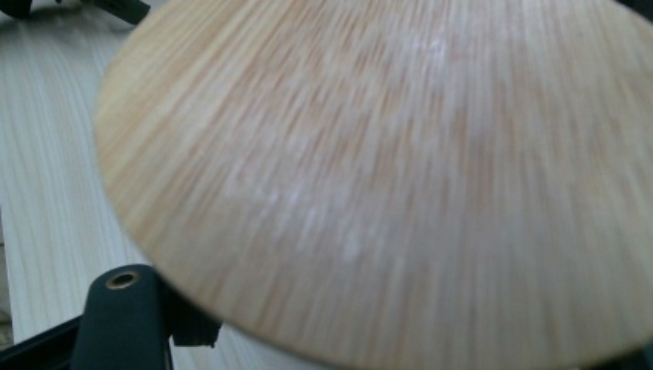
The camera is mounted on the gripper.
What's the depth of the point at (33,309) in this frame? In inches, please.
6.5 inches

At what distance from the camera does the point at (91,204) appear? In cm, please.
19.9 centimeters

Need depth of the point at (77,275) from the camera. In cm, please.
17.4 centimeters

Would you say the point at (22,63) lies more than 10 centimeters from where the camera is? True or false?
true

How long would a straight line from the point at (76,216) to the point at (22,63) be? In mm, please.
188 millimeters

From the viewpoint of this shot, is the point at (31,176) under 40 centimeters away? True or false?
true

